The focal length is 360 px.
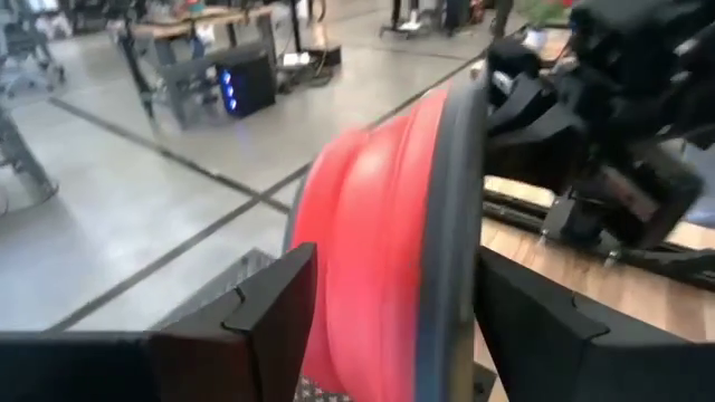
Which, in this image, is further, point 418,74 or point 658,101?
point 418,74

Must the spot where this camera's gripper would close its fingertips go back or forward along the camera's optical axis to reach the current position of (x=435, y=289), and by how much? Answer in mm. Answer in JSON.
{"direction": "back", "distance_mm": 19}

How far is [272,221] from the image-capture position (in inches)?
85.44

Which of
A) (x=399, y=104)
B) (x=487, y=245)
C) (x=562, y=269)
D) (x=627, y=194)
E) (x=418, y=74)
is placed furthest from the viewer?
(x=418, y=74)

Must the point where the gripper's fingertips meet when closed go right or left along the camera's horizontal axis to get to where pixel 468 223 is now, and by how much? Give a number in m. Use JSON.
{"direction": "right", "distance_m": 0.018}

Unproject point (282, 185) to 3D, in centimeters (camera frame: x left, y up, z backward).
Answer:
(53.4, 13.0, -249.2)

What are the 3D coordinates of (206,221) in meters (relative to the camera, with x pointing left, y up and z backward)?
(0.929, -0.102, -2.181)

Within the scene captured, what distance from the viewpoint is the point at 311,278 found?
0.10 metres

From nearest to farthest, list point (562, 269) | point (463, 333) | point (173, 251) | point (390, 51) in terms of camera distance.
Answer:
point (463, 333), point (562, 269), point (173, 251), point (390, 51)

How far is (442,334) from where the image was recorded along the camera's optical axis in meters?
0.09

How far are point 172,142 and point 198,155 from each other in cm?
41.5

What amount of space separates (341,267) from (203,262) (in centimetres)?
198.2

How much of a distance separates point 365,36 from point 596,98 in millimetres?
6188

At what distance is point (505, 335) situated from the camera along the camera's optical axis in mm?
82

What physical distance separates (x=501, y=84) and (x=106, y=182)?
3.01 metres

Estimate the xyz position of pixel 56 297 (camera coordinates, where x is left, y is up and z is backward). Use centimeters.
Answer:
(146.4, -44.8, -172.6)

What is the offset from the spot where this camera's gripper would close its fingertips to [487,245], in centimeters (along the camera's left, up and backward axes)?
(-23.0, -5.7, -56.8)

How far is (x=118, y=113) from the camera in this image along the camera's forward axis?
3.68 meters

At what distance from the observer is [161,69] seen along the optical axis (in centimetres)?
306.2

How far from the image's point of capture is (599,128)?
0.744 ft

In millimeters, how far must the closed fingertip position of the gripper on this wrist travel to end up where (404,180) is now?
27

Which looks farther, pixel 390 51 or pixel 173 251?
pixel 390 51

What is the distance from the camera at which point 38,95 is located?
13.509ft

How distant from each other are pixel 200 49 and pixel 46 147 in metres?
1.56

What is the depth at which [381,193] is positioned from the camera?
11.0cm

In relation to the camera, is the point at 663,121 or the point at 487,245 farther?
the point at 487,245

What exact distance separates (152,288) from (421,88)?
3332 millimetres
